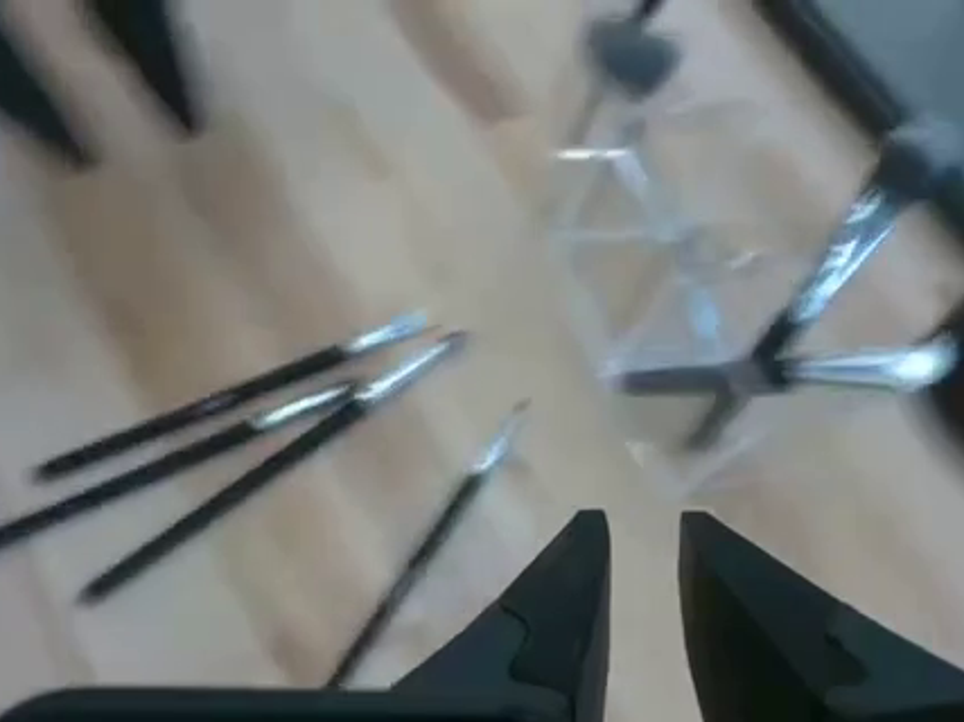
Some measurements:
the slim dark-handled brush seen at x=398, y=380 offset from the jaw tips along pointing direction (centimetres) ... 16.8
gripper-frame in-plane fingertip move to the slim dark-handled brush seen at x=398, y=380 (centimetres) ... left 7.7 and down 3.2
